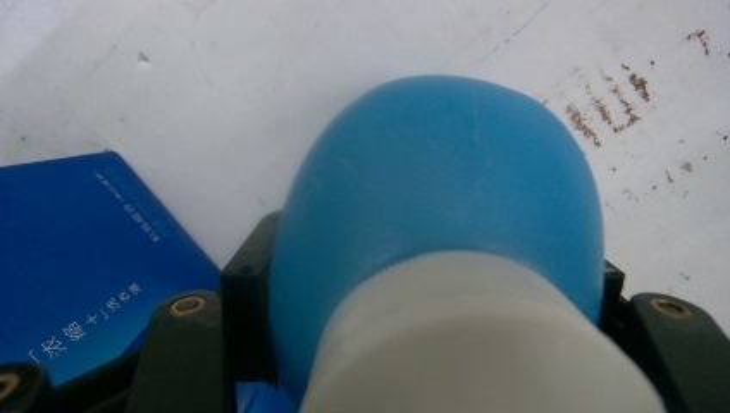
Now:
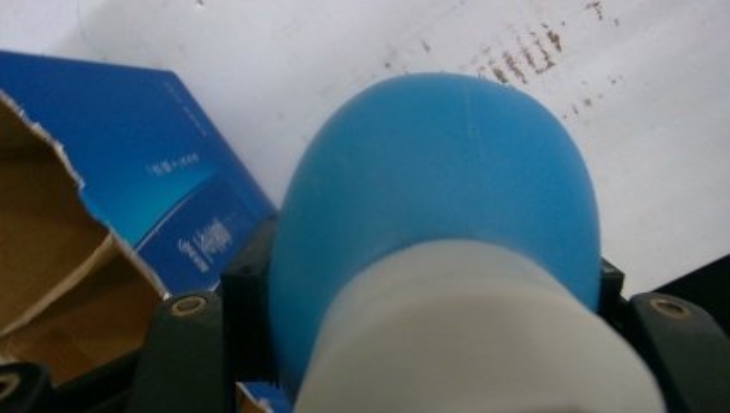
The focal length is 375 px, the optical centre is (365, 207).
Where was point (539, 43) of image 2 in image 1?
[618, 92]
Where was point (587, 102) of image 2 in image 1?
[687, 166]
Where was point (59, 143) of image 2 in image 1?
out of view
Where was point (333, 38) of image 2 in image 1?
[328, 98]
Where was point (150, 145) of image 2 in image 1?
[50, 299]
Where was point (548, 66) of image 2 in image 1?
[630, 121]
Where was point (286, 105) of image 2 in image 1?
[269, 189]
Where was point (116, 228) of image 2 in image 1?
out of view
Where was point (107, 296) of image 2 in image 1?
out of view
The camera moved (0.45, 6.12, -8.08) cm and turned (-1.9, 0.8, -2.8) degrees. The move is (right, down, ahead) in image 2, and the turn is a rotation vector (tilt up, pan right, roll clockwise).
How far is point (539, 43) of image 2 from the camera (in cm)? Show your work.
In image 1: (618, 92)
Lens distortion: small
Corrected for the turn = (618, 92) rotated by (1.9, -0.8, 2.8) degrees = (619, 92)
Disparity in x = 619 - 539 = 80 px
Pixels from centre = 619 - 365 = 254 px
Depth = (focal length · move right - pixels from centre · move ahead) / disparity = (375 · 0.45 - 254 · (-8.08)) / 80 = (168.75 - (-2052.32)) / 80 = 2221.07 / 80 = 27.8 cm
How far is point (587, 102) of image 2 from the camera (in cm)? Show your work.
In image 1: (687, 166)
Lens distortion: small
Corrected for the turn = (687, 166) rotated by (1.9, -0.8, 2.8) degrees = (681, 169)
Disparity in x = 681 - 587 = 94 px
Pixels from centre = 681 - 365 = 316 px
Depth = (focal length · move right - pixels from centre · move ahead) / disparity = (375 · 0.45 - 316 · (-8.08)) / 94 = (168.75 - (-2553.28)) / 94 = 2722.03 / 94 = 29.0 cm
